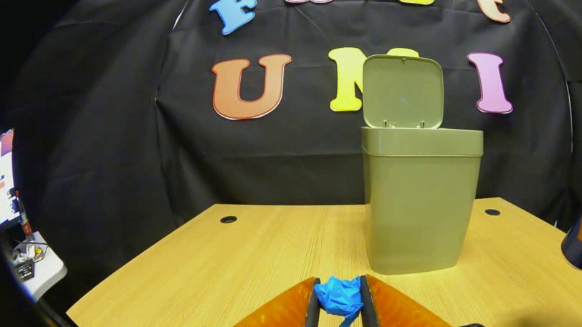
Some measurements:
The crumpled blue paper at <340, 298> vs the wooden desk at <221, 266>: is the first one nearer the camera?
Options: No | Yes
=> Yes
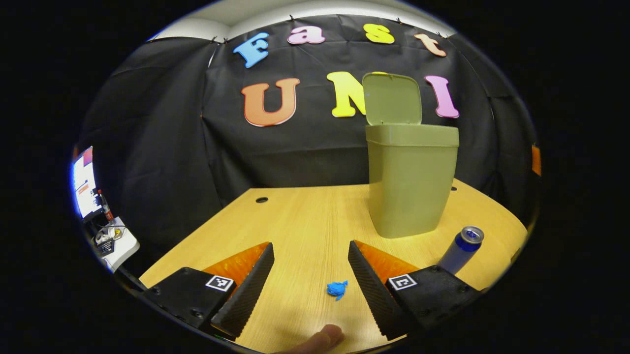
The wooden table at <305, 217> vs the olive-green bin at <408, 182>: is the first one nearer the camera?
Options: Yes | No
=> No
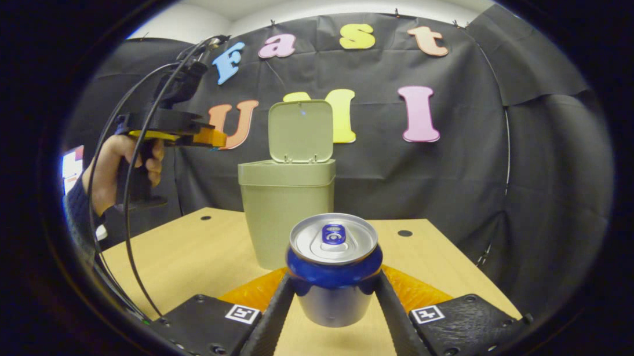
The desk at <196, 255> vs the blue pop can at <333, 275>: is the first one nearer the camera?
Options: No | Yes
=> No
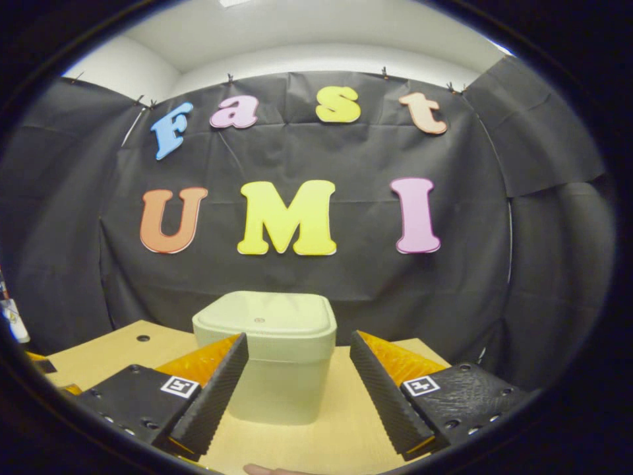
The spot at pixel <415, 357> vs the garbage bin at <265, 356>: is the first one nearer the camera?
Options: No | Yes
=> Yes
